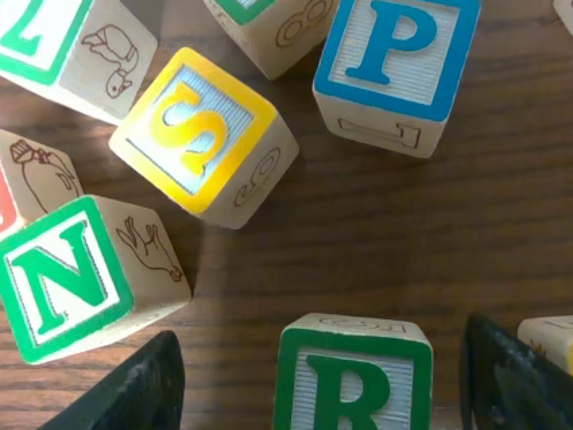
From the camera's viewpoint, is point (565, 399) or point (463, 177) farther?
point (463, 177)

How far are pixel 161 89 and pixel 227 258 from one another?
0.05 metres

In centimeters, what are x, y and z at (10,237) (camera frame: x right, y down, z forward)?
(-6.4, 0.5, 10.5)

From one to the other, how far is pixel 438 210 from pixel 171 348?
0.07 m

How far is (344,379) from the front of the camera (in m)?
0.09

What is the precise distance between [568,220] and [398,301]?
0.05 meters

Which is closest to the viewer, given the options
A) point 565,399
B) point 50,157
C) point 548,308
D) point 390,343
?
point 565,399

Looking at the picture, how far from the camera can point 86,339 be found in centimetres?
10.0

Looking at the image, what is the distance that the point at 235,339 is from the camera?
0.12 metres

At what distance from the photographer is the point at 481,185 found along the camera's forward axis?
11.2cm

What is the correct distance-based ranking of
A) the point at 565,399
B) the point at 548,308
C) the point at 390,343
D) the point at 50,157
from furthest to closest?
the point at 50,157 > the point at 548,308 > the point at 390,343 > the point at 565,399

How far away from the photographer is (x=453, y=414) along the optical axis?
0.11m

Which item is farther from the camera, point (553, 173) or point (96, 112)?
point (96, 112)

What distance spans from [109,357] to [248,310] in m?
0.04

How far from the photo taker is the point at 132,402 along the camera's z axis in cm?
7.4

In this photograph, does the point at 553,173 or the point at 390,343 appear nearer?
the point at 390,343

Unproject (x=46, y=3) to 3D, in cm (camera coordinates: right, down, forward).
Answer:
(-6.0, -5.4, 11.2)

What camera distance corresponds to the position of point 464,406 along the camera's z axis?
106mm

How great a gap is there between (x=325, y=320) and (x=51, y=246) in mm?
65

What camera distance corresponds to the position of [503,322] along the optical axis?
107 mm

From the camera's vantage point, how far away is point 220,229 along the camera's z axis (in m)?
0.13

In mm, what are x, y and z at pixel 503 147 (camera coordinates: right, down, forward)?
(58, -18, 112)

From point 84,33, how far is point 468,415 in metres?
0.13
